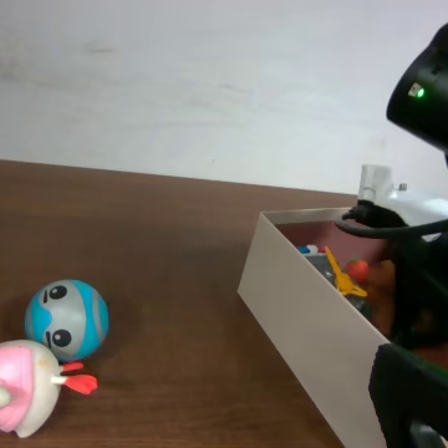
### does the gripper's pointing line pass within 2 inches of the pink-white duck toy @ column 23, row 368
no

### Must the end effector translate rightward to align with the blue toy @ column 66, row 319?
no

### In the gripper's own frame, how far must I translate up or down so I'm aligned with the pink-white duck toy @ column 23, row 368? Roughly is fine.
It's 11 centimetres down in the gripper's frame.

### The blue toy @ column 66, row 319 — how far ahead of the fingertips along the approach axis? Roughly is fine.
Approximately 14 centimetres.

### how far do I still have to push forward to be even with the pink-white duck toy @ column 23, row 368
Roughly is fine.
Around 10 centimetres to go.

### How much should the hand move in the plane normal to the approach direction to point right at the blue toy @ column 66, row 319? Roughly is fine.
Shift 8 centimetres left and 10 centimetres down.

